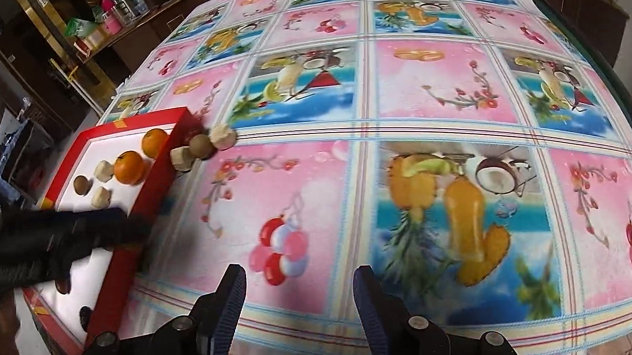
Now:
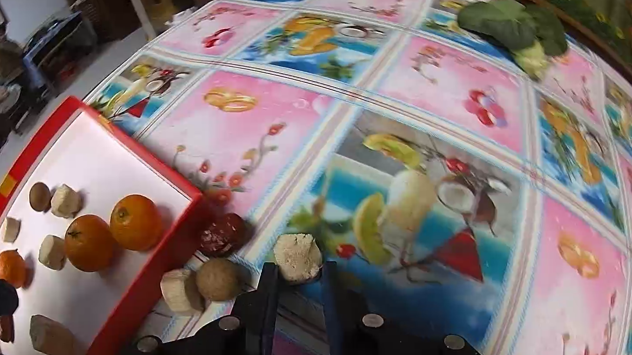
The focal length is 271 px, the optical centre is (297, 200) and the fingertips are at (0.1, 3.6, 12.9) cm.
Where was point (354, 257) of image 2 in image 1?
[267, 104]
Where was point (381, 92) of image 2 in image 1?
[267, 46]
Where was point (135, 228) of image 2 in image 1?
[156, 139]
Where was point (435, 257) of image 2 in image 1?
[308, 87]
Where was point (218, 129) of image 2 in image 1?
[187, 99]
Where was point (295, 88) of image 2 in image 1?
[221, 66]
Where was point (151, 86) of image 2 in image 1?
[136, 107]
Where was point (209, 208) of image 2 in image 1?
[193, 122]
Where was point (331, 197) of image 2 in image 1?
[250, 92]
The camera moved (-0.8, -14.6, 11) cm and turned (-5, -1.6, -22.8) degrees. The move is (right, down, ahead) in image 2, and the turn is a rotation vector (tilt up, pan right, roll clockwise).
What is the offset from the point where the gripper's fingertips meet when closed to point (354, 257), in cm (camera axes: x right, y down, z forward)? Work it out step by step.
In image 1: (267, 104)
Lens distortion: small
With the camera's turn undone = (267, 104) rotated by (5, 1.6, 22.8) degrees = (319, 74)
Disparity in y = 74 − 257 = -183 px
Pixels from centre = 74 − 200 = -126 px
Depth = (focal length × move down − pixels from centre × move ahead) ÷ disparity = (271 × (-14.6) − (-126) × 11) ÷ (-183) = (-3956.6 − (-1386)) ÷ (-183) = -2570.6 ÷ (-183) = 14.0 cm
Right of the camera ≈ 3.1 cm
Down from the camera ≈ 3.0 cm
Offset = (right, down, depth) − fingertips = (3.1, 3.0, 14.0) − (0.1, 3.6, 12.9) = (3.0, -0.6, 1.1) cm
Would closing now pinch that exact spot? maybe
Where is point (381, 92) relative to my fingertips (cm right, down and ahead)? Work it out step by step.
In image 1: (267, 46)
Lens distortion: too large to triangulate
Estimated depth ≈ 18.8 cm
Right of the camera ≈ 6.4 cm
Down from the camera ≈ -8.3 cm
Offset = (right, down, depth) − fingertips = (6.4, -8.3, 18.8) − (0.1, 3.6, 12.9) = (6.3, -11.9, 5.9) cm
Would closing now pinch that exact spot? no
